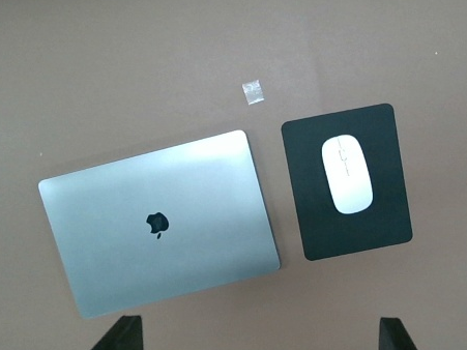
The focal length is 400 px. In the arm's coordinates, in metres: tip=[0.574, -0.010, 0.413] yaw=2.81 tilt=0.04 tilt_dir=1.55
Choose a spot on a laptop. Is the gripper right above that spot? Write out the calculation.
Laptop: at (158, 223)
Spot straight below the gripper: (276, 181)
Offset right in the picture ≈ -0.168 m
Offset up in the picture ≈ -0.056 m
Picture right, in the arm's axes = (cos(yaw), sin(yaw)) = (cos(2.81), sin(2.81)) = (-0.946, 0.326)
Picture up, in the arm's axes = (-sin(yaw), cos(yaw)) = (-0.326, -0.946)
Move = offset right · picture right + offset up · picture up = -0.168 · (-0.946, 0.326) + (-0.056) · (-0.326, -0.946) = (0.177, -0.002) m
Goal = tip + move = (0.574, -0.010) + (0.177, -0.002) = (0.751, -0.012) m
Length of the move = √(0.177² + (-0.002)²) = 0.177 m
Lined up (within 0.02 m)? 0.177 ≥ 0.02, so no
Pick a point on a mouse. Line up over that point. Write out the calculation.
Mouse: at (349, 175)
Spot straight below the gripper: (276, 181)
Offset right in the picture ≈ 0.105 m
Offset up in the picture ≈ 0.006 m
Picture right, in the arm's axes = (cos(yaw), sin(yaw)) = (cos(2.81), sin(2.81)) = (-0.946, 0.326)
Picture up, in the arm's axes = (-sin(yaw), cos(yaw)) = (-0.326, -0.946)
Move = offset right · picture right + offset up · picture up = 0.105 · (-0.946, 0.326) + 0.006 · (-0.326, -0.946) = (-0.101, 0.029) m
Goal = tip + move = (0.574, -0.010) + (-0.101, 0.029) = (0.473, 0.019) m
Length of the move = √((-0.101)² + 0.029²) = 0.105 m
Lined up before the move (within 0.02 m)? 0.105 ≥ 0.02, so no
